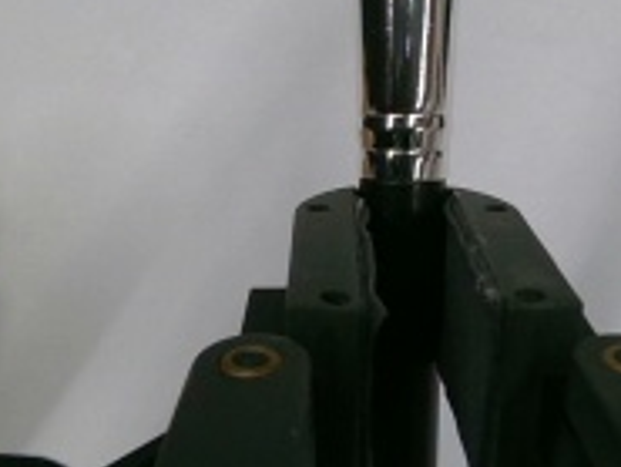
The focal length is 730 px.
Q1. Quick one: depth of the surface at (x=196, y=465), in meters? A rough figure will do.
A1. 0.06 m

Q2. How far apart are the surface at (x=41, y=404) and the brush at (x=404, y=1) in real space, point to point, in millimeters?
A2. 140 mm

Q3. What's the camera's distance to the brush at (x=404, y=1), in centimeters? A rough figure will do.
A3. 8 cm

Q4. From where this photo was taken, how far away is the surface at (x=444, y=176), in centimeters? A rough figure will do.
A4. 9 cm

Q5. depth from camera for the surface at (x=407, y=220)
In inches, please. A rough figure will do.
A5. 3 in

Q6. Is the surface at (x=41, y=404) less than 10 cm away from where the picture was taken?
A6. no

